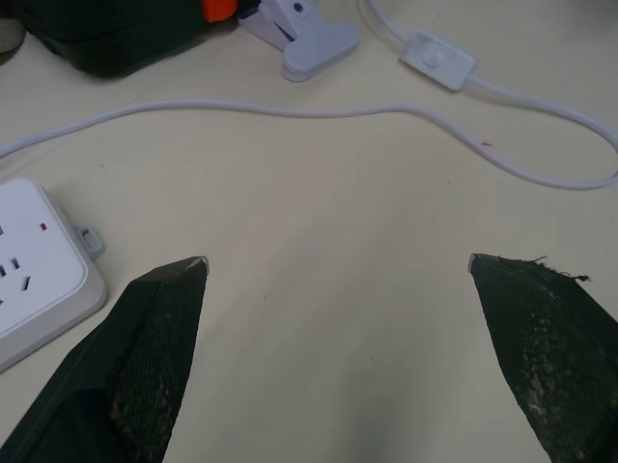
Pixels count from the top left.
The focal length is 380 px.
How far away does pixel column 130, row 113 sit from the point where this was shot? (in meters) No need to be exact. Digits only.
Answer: 0.27
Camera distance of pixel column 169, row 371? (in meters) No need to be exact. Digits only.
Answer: 0.07
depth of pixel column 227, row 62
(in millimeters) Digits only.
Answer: 307
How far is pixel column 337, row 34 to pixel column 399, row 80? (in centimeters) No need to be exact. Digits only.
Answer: 6
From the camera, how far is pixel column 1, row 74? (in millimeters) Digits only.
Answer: 298
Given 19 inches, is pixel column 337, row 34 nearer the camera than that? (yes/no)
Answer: yes
